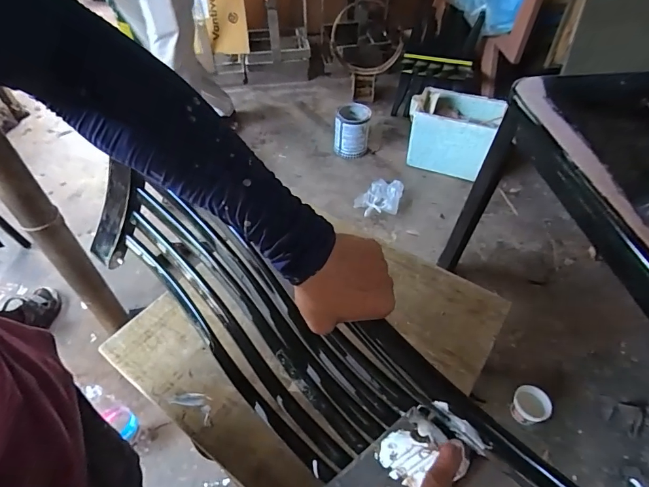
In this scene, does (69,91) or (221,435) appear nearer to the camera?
(69,91)

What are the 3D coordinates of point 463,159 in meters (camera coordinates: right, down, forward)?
(0.591, -0.358, 1.692)

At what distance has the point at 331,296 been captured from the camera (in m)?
0.36

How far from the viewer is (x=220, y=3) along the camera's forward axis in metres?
2.15

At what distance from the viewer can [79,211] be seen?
1.67m

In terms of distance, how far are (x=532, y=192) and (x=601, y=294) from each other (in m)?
0.52

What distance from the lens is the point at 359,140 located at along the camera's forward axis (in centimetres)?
182.3

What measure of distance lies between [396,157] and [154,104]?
65.90 inches

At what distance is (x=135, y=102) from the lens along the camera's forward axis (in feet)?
0.98

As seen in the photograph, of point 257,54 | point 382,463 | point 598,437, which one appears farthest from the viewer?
point 257,54

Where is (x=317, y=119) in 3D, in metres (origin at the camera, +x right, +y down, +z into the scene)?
(-0.036, -0.648, 2.080)

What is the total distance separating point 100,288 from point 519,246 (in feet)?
4.71

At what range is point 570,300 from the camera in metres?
1.38

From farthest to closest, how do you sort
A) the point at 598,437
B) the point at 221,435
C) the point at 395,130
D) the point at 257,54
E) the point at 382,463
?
the point at 257,54 → the point at 395,130 → the point at 598,437 → the point at 221,435 → the point at 382,463

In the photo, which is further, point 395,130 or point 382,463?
point 395,130

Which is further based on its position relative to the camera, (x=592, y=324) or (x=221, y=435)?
(x=592, y=324)

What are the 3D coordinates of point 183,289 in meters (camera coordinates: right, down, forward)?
(-0.233, 0.076, 0.657)

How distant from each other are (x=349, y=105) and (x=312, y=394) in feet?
5.19

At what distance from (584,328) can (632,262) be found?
800 millimetres

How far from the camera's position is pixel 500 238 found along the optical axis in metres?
1.56

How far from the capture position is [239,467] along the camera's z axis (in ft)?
2.02

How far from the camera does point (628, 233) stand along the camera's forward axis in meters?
0.63

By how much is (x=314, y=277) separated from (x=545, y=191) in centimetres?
163.6
